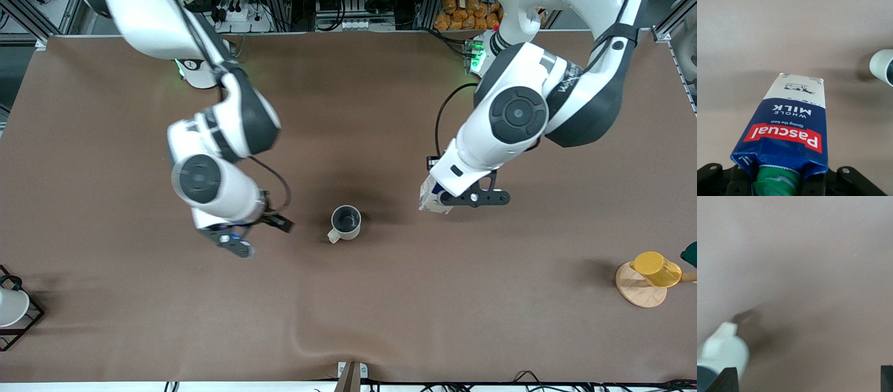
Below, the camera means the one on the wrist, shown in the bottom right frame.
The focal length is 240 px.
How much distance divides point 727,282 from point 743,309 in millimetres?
51

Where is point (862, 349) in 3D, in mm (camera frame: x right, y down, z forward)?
(118, 97, 415)

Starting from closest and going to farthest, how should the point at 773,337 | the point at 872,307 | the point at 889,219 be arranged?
the point at 889,219
the point at 872,307
the point at 773,337

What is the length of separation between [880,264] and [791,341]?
0.637 feet

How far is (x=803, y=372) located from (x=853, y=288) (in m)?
0.175

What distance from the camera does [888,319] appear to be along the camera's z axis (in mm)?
394

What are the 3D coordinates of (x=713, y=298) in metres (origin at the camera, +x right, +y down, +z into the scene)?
(-0.128, 0.006, 0.407)

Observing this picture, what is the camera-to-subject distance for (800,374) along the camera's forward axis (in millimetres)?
439

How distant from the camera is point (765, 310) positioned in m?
0.407

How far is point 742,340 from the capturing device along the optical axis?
1.395 ft

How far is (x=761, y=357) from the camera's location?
0.434m

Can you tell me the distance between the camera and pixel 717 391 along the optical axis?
0.426 ft

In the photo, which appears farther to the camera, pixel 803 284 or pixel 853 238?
pixel 803 284

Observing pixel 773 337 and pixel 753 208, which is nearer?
pixel 753 208

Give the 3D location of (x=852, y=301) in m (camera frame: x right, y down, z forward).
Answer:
(0.093, 0.012, 0.390)

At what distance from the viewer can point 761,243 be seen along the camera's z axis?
375 millimetres

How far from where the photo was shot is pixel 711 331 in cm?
42.4

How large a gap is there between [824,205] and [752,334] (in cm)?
23.8

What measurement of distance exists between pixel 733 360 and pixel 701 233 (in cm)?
19.2

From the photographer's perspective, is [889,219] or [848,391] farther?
[848,391]

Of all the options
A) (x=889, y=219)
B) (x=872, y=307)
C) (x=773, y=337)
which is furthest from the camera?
(x=773, y=337)

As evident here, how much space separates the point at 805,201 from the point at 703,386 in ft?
1.017

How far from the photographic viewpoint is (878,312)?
392 millimetres
